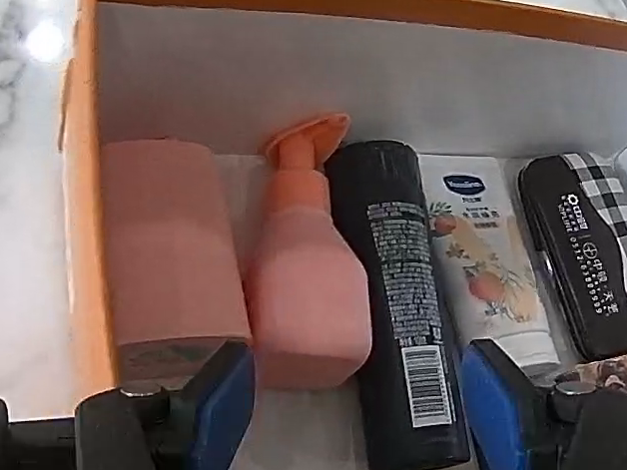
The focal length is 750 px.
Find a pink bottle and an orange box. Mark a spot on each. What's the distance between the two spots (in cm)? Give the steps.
Pink bottle: pixel (309, 282), depth ≈ 26.1 cm
Orange box: pixel (209, 57), depth ≈ 24.8 cm
Difference across the image ≈ 8.5 cm
Depth difference = 26.1 − 24.8 = 1.3 cm
Distance = √(difference across the image² + depth difference²) = √(8.5² + 1.3²) = 8.6 cm
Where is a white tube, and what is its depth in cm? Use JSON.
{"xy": [486, 269], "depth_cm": 32.2}
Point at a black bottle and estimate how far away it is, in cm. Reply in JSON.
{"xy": [414, 427], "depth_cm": 26.7}
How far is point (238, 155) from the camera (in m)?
0.314
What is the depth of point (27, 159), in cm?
28.6
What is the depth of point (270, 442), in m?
0.270
